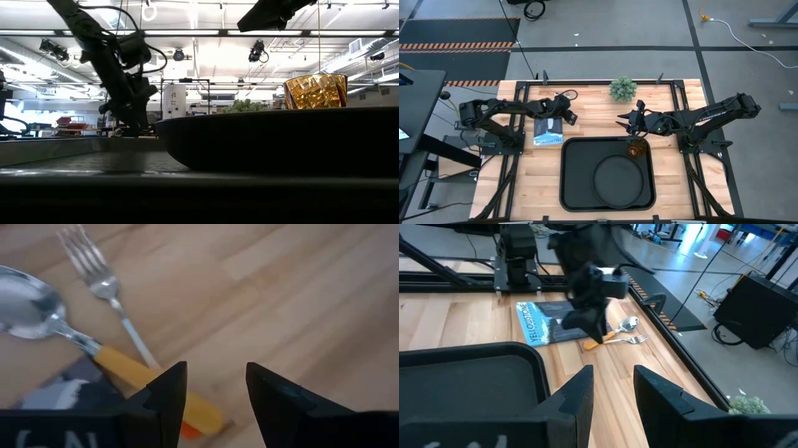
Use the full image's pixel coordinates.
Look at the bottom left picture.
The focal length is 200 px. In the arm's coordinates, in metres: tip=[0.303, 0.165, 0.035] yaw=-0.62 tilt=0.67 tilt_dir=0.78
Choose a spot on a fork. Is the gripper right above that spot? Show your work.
Fork: at (93, 266)
Spot straight below the gripper: (206, 381)
Error right in the image ≈ -0.090 m
Error up in the image ≈ 0.087 m
Image right, in the arm's axes = (cos(yaw), sin(yaw)) = (cos(-0.62), sin(-0.62)) = (0.814, -0.581)
Image up, in the arm's axes = (-sin(yaw), cos(yaw)) = (0.581, 0.814)
Move = error right × image right + error up × image up = -0.090 × (0.814, -0.581) + 0.087 × (0.581, 0.814) = (-0.023, 0.123) m
Goal = tip + move = (0.303, 0.165) + (-0.023, 0.123) = (0.280, 0.288) m
Length of the move = √((-0.023)² + 0.123²) = 0.125 m
Lined up (within 0.02 m)? 0.125 ≥ 0.02, so no
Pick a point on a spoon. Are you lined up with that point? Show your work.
Spoon: at (37, 308)
Spot straight below the gripper: (206, 381)
Error right in the image ≈ -0.120 m
Error up in the image ≈ 0.047 m
Image right, in the arm's axes = (cos(yaw), sin(yaw)) = (cos(-0.62), sin(-0.62)) = (0.814, -0.581)
Image up, in the arm's axes = (-sin(yaw), cos(yaw)) = (0.581, 0.814)
Move = error right × image right + error up × image up = -0.120 × (0.814, -0.581) + 0.047 × (0.581, 0.814) = (-0.070, 0.108) m
Goal = tip + move = (0.303, 0.165) + (-0.070, 0.108) = (0.233, 0.273) m
Length of the move = √((-0.070)² + 0.108²) = 0.129 m
Lined up (within 0.02 m)? 0.129 ≥ 0.02, so no
